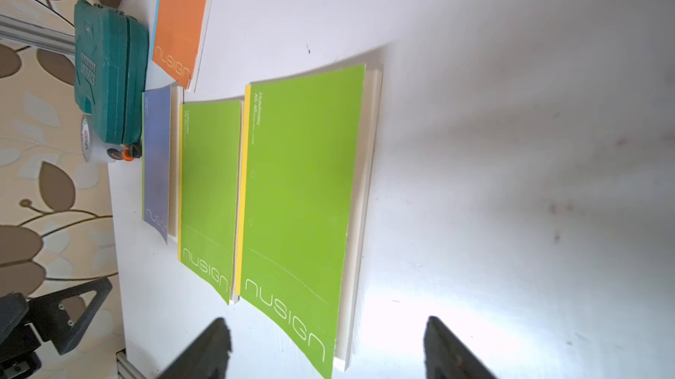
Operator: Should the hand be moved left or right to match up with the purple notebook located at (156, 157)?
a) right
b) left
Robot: b
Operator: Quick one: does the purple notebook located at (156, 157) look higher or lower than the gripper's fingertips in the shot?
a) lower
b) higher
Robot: b
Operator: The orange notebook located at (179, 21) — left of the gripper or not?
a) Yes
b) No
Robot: a
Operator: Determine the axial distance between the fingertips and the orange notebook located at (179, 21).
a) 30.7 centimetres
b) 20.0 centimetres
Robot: a
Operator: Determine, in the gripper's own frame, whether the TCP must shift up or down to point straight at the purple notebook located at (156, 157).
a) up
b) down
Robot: b
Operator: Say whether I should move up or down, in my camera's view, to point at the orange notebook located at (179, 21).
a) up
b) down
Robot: a
